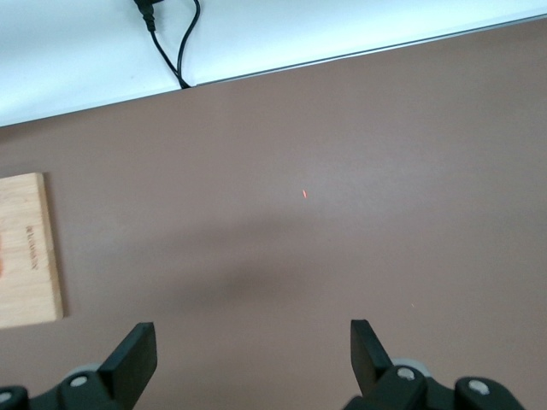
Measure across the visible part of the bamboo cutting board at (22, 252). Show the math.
Actual size ≈ 23.9 cm
Endpoints: (12, 177), (32, 323)
Size in the image = √((32 − 12)² + (323 − 177)²) = 147 px
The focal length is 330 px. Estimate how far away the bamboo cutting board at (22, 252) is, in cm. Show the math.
Depth = focal length × actual size / size in the image = 330 × 23.9 / 147 = 53.7 cm
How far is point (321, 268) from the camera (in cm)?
50.6
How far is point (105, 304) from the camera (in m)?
0.53
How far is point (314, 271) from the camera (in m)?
0.51
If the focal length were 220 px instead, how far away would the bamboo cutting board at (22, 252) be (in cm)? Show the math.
Depth = focal length × actual size / size in the image = 220 × 23.9 / 147 = 35.8 cm
